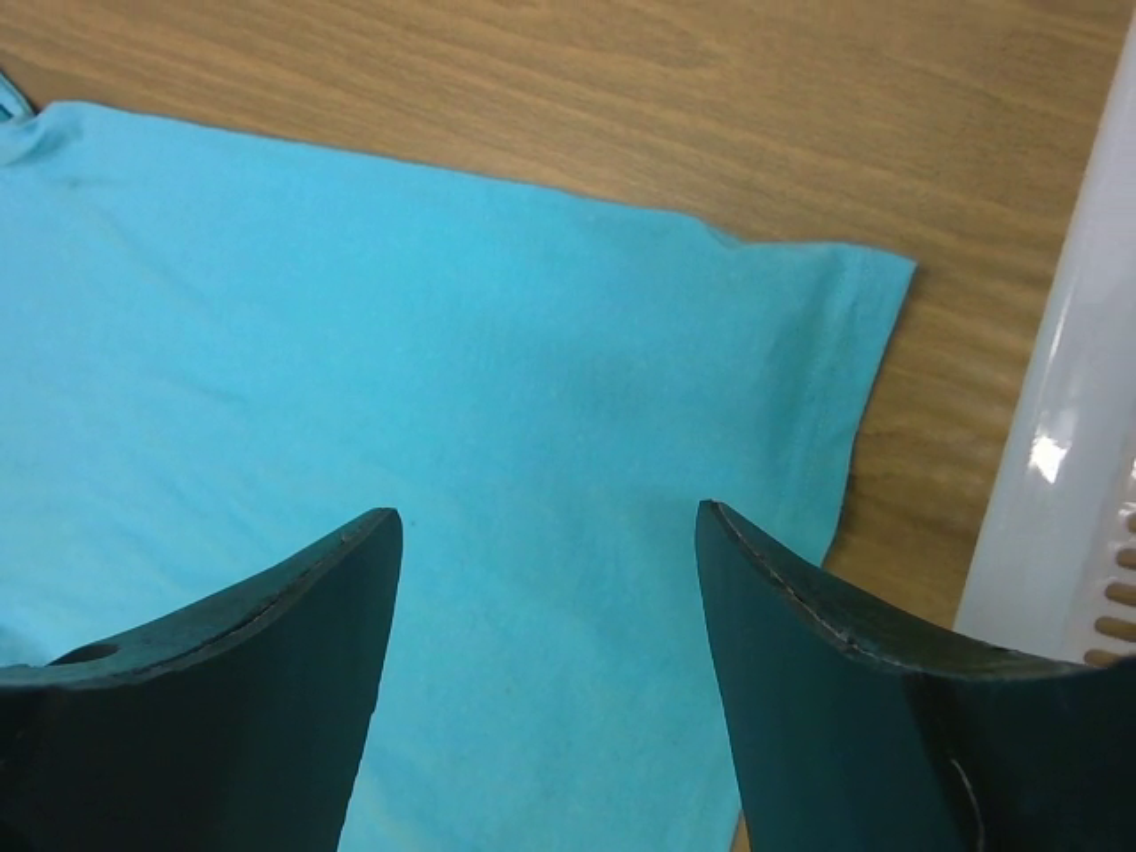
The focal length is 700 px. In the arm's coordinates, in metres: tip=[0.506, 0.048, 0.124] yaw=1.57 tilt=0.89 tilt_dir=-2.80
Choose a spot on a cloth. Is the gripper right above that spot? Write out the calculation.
Cloth: at (267, 338)
Spot straight below the gripper: (663, 475)
Gap right in the picture ≈ -0.169 m
Gap up in the picture ≈ 0.052 m
Picture right, in the arm's axes = (cos(yaw), sin(yaw)) = (cos(1.57), sin(1.57)) = (0.001, 1.000)
Picture up, in the arm's axes = (-sin(yaw), cos(yaw)) = (-1.000, 0.001)
Move = gap right × picture right + gap up × picture up = -0.169 × (0.001, 1.000) + 0.052 × (-1.000, 0.001) = (-0.052, -0.169) m
Target = tip + move = (0.506, 0.048) + (-0.052, -0.169) = (0.454, -0.121) m
Length of the move = √((-0.052)² + (-0.169)²) = 0.177 m
Lined up (within 0.02 m)? 0.177 ≥ 0.02, so no
